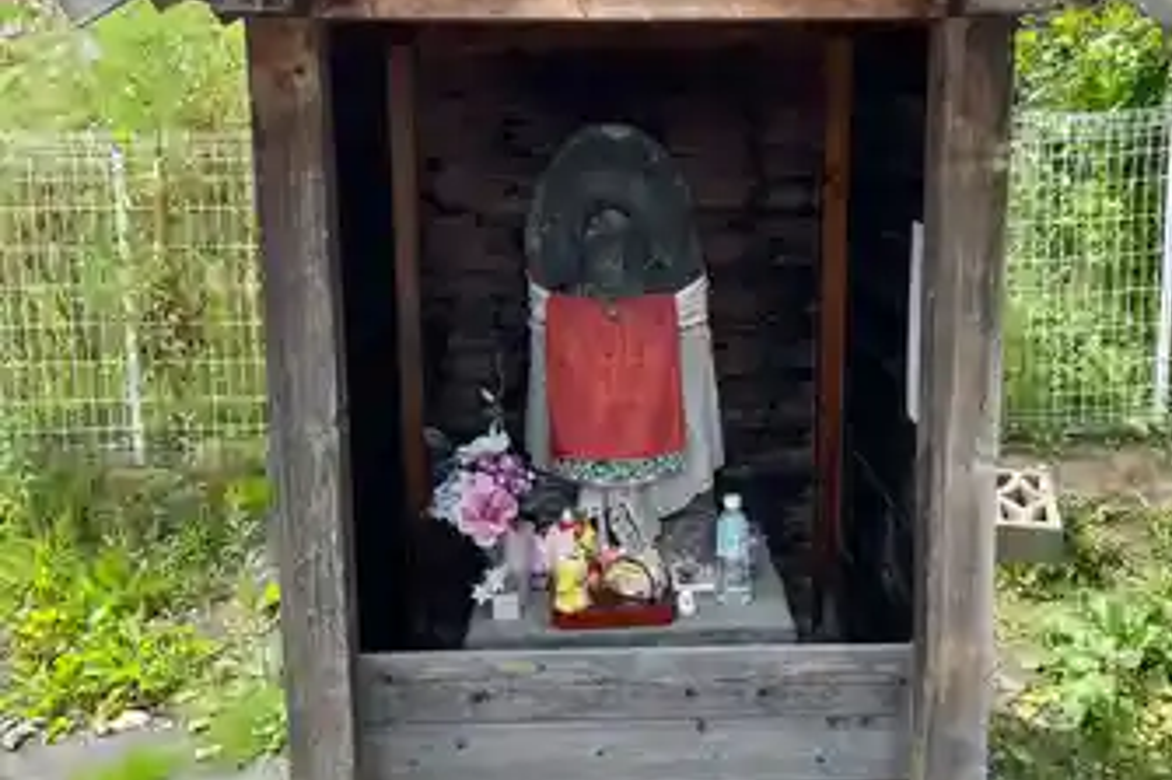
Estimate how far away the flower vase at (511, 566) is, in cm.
399.2
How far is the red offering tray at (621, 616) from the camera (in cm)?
381.6
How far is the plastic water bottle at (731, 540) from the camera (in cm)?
409.0
